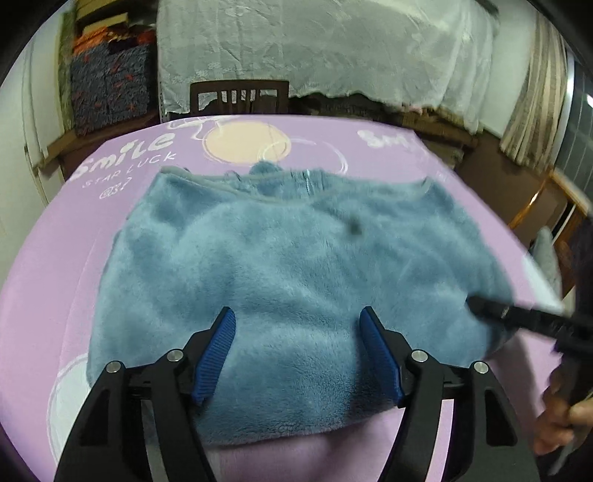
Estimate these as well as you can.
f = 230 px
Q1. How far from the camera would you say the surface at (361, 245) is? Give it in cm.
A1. I'd estimate 15.7 cm.

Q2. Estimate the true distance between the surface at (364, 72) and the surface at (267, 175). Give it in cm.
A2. I get 102.5 cm.

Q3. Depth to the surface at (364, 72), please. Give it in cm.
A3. I'd estimate 79.2 cm.

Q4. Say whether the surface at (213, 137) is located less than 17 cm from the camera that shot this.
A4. nope

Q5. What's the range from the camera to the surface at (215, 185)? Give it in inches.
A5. Estimated at 7.0 in.

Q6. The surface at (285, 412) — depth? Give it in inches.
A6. The depth is 3.3 in.

